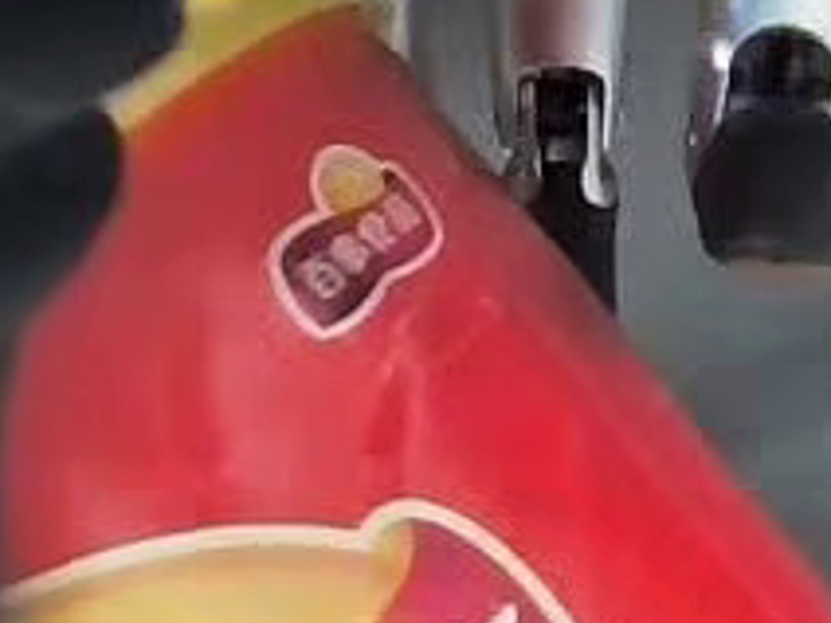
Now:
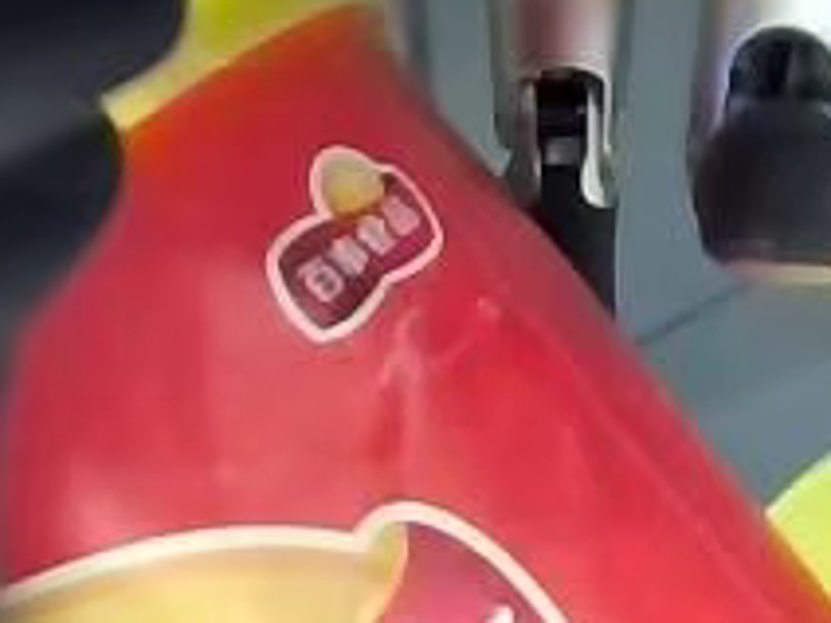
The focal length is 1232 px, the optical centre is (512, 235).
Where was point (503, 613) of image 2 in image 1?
moved
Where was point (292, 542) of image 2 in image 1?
moved
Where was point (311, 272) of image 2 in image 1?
moved
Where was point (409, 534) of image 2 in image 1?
moved
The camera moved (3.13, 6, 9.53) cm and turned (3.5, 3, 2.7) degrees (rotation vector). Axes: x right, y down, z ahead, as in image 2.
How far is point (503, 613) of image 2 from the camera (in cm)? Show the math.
Match in image 1: it moved, so can't triangulate
Depth by eye ≈ 9.0 cm
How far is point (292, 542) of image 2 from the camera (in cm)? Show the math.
Match in image 1: it moved, so can't triangulate
Depth by eye ≈ 8.9 cm
